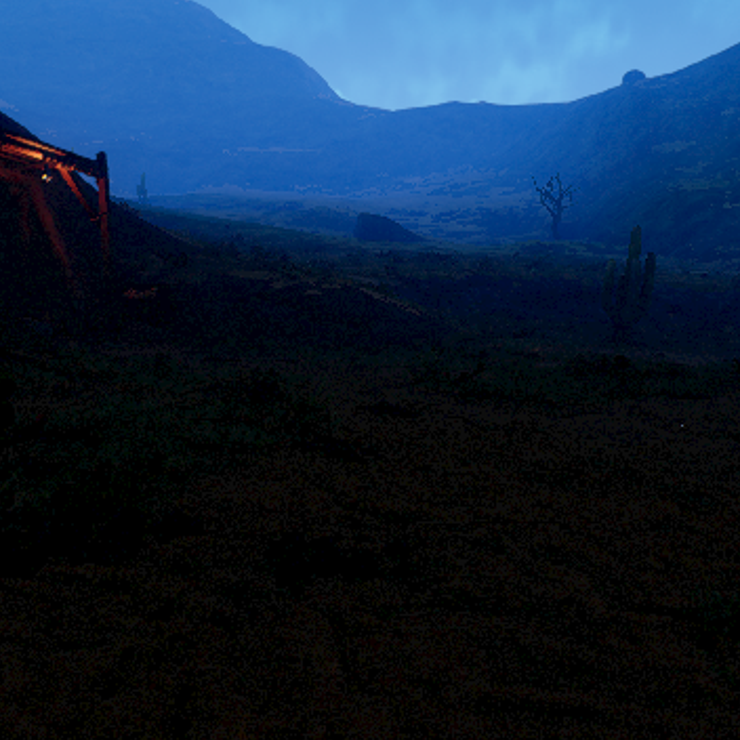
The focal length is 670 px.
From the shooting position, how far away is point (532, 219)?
247 ft

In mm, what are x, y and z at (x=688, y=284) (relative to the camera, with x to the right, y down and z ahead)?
(14802, -3938, 32752)

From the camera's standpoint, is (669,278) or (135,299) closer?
(135,299)

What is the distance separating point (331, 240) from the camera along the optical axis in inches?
2076

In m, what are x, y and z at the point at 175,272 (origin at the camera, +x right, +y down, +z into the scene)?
(-6.10, -3.03, 20.79)

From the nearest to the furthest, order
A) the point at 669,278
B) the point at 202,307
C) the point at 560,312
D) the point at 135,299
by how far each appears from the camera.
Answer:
the point at 135,299 → the point at 202,307 → the point at 560,312 → the point at 669,278

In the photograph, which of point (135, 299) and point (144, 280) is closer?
point (135, 299)

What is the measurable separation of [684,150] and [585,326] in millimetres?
52573

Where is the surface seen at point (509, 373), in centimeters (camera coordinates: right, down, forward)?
(187, 5, 926)

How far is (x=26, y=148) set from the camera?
50.2 feet

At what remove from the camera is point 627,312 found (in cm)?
2429

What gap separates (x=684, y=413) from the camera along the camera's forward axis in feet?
25.1

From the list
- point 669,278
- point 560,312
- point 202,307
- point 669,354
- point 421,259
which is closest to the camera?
point 202,307

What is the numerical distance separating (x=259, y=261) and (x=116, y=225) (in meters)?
5.07

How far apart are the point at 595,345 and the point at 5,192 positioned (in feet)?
61.2

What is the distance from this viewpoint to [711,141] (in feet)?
236

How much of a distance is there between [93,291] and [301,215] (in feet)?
183

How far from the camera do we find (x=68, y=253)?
60.9ft

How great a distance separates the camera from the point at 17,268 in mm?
19273

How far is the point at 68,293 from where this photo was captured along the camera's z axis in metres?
18.3

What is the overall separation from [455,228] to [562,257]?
2597 cm

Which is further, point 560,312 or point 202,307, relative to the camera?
point 560,312

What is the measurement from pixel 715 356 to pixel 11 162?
21461mm
